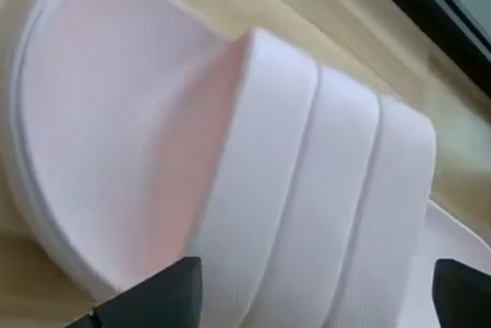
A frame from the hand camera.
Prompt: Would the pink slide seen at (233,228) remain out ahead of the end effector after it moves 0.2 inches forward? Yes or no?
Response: Yes

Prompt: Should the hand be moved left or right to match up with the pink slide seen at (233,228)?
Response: Left.

